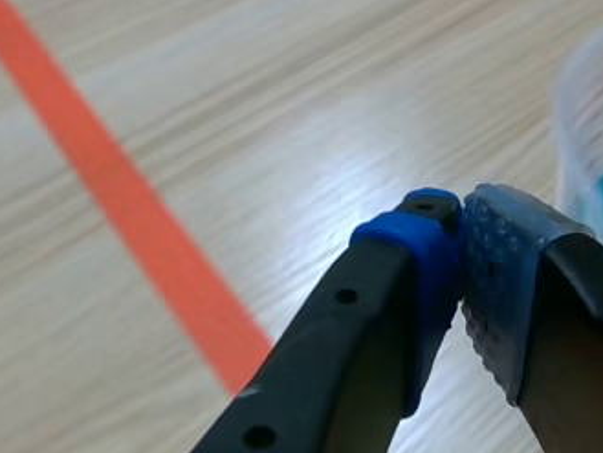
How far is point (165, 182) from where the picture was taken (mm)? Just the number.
290
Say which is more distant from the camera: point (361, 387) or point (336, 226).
point (336, 226)
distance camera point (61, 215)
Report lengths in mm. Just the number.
287
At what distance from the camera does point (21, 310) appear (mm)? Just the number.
264
